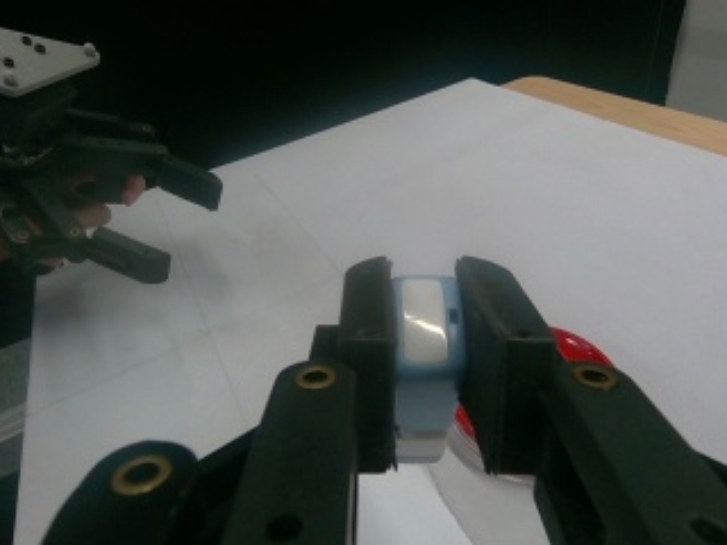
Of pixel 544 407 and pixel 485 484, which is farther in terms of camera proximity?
pixel 485 484

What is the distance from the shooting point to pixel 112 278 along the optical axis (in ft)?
1.244

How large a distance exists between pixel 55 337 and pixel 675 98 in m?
1.814

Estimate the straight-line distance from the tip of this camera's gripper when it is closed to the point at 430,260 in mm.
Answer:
218

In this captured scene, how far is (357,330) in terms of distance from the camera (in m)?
0.077

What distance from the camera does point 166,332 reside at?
1.041 ft

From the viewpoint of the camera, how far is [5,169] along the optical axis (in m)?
0.262

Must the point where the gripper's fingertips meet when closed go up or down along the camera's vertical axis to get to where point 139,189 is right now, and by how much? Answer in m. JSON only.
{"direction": "up", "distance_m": 0.061}

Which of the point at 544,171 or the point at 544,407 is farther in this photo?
the point at 544,171

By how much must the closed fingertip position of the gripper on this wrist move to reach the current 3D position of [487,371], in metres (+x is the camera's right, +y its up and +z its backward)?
(0.007, -0.009, 0.034)

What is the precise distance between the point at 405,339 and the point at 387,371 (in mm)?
15

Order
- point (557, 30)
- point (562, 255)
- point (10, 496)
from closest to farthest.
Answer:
point (562, 255)
point (10, 496)
point (557, 30)

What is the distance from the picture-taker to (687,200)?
32.7 cm

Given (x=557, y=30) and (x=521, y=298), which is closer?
(x=521, y=298)

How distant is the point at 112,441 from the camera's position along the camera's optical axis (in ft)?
0.839

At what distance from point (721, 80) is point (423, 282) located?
1777 millimetres

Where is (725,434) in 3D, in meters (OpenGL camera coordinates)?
(0.150, -0.067, -0.197)

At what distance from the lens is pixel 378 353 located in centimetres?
7.5

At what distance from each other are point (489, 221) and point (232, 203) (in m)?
0.226

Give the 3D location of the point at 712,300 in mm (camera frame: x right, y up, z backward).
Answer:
(185, -15, -254)

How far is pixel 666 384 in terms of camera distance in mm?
221

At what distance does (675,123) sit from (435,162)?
0.778ft

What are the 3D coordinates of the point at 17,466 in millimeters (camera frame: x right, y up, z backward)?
(-760, -427, -1105)

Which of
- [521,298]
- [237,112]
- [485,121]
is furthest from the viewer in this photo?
[237,112]

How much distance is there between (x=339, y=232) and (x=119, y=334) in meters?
0.165

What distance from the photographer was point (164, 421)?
260mm

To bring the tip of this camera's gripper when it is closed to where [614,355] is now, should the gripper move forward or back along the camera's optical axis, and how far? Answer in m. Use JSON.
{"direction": "forward", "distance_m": 0.127}
